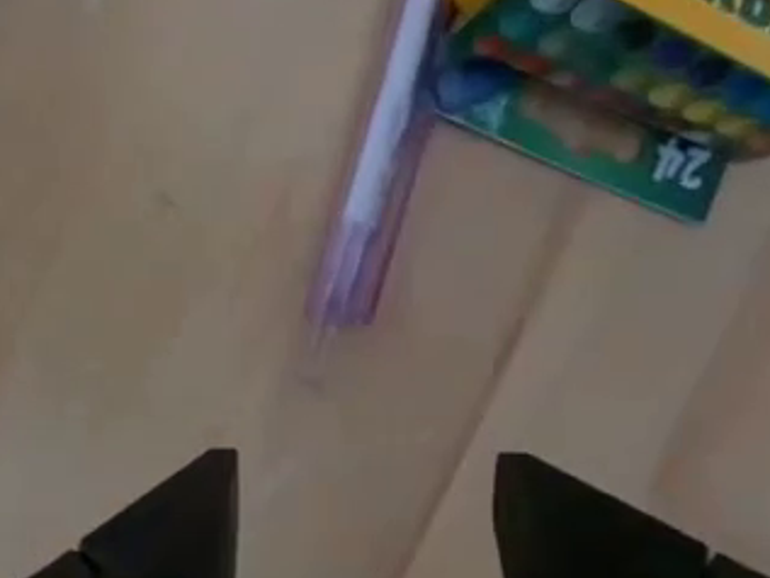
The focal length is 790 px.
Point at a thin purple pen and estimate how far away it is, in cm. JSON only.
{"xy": [387, 154], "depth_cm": 15.6}
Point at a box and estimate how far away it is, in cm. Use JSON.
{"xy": [688, 20], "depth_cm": 13.4}
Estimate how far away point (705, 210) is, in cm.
17.6
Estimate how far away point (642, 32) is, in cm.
13.5
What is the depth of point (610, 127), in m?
0.165
